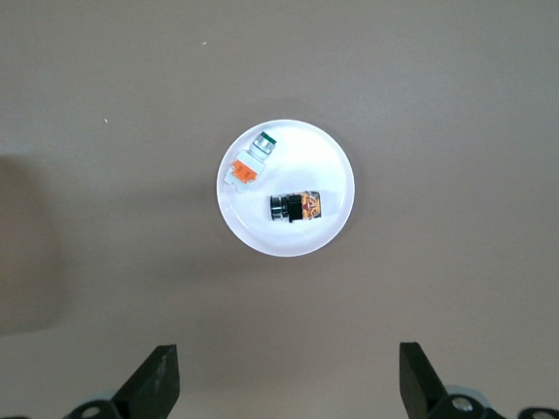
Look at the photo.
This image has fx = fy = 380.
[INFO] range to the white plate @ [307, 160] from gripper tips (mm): 370
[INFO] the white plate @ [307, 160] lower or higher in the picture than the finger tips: higher
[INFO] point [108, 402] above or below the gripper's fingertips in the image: below
